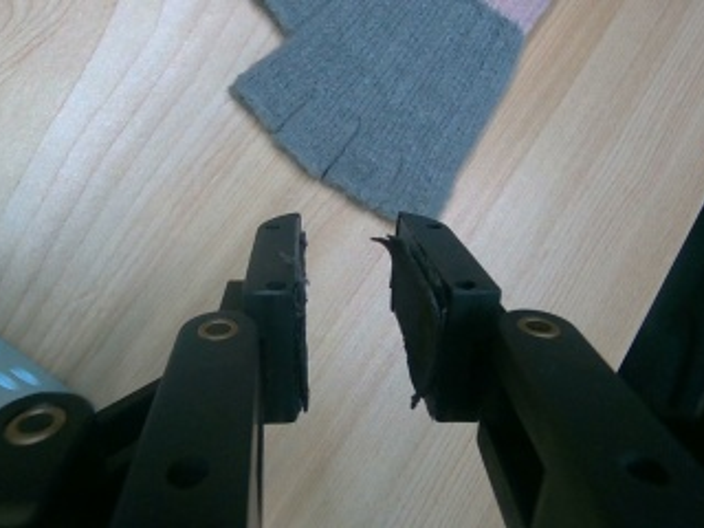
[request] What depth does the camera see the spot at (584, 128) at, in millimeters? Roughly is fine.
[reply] about 216 mm
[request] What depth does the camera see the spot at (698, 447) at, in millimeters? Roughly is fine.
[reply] about 66 mm
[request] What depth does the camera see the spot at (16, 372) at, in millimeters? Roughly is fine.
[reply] about 129 mm
